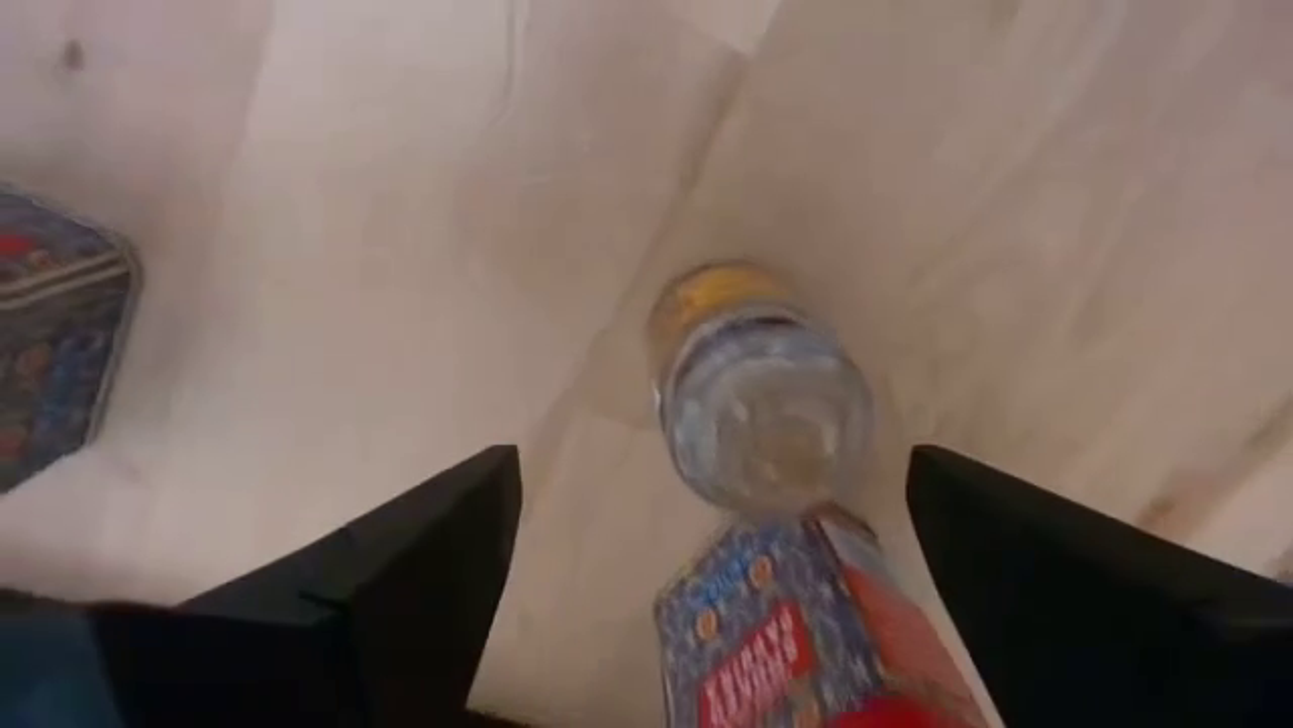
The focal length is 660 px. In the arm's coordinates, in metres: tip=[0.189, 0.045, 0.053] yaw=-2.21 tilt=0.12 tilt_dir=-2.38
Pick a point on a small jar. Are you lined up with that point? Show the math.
Small jar: at (764, 405)
Going straight down, the gripper lands at: (700, 452)
Error right in the picture ≈ 0.011 m
Error up in the picture ≈ 0.008 m
Picture right, in the arm's axes = (cos(yaw), sin(yaw)) = (cos(-2.21), sin(-2.21)) = (-0.597, -0.803)
Picture up, in the arm's axes = (-sin(yaw), cos(yaw)) = (0.803, -0.597)
Move = error right × picture right + error up × picture up = 0.011 × (-0.597, -0.803) + 0.008 × (0.803, -0.597) = (0.000, -0.014) m
Goal = tip + move = (0.189, 0.045) + (0.000, -0.014) = (0.189, 0.031) m
Distance to move = √(0.000² + (-0.014)²) = 0.014 m
Lined up (within 0.02 m)? 0.014 < 0.02, so yes
